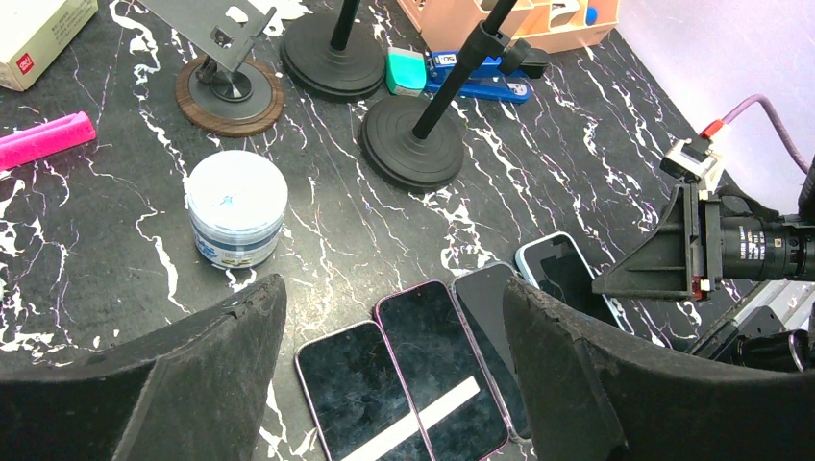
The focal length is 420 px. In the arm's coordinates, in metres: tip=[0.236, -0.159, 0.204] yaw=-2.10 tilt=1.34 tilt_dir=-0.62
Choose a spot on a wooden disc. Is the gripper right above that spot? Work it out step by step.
Wooden disc: pixel (233, 129)
Where the gripper would land: (306, 359)
Error right in the image ≈ -0.083 m
Error up in the image ≈ 0.194 m
Image right, in the arm's axes = (cos(yaw), sin(yaw)) = (cos(-2.10), sin(-2.10)) = (-0.505, -0.863)
Image up, in the arm's axes = (-sin(yaw), cos(yaw)) = (0.863, -0.505)
Move = error right × image right + error up × image up = -0.083 × (-0.505, -0.863) + 0.194 × (0.863, -0.505) = (0.209, -0.026) m
Goal = tip + move = (0.236, -0.159) + (0.209, -0.026) = (0.445, -0.185) m
Distance to move = √(0.209² + (-0.026)²) = 0.211 m
Lined up (within 0.02 m)? 0.211 ≥ 0.02, so no
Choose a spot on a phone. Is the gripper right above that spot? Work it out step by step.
Phone: pixel (451, 396)
Where the gripper would land: (306, 359)
Error right in the image ≈ 0.118 m
Error up in the image ≈ -0.021 m
Image right, in the arm's axes = (cos(yaw), sin(yaw)) = (cos(-2.10), sin(-2.10)) = (-0.505, -0.863)
Image up, in the arm's axes = (-sin(yaw), cos(yaw)) = (0.863, -0.505)
Move = error right × image right + error up × image up = 0.118 × (-0.505, -0.863) + (-0.021) × (0.863, -0.505) = (-0.078, -0.091) m
Goal = tip + move = (0.236, -0.159) + (-0.078, -0.091) = (0.158, -0.250) m
Distance to move = √((-0.078)² + (-0.091)²) = 0.120 m
Lined up (within 0.02 m)? 0.120 ≥ 0.02, so no
